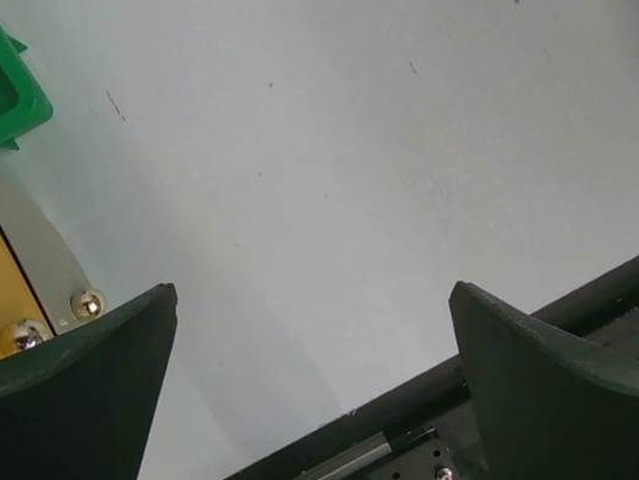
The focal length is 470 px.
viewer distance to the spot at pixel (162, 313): 0.14 metres
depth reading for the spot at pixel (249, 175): 0.39 metres
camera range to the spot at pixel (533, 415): 0.09 metres
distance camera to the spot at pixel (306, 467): 0.42 metres
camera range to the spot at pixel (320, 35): 0.38 metres
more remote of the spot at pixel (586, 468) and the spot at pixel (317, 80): the spot at pixel (317, 80)
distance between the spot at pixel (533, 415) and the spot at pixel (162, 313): 0.10 metres
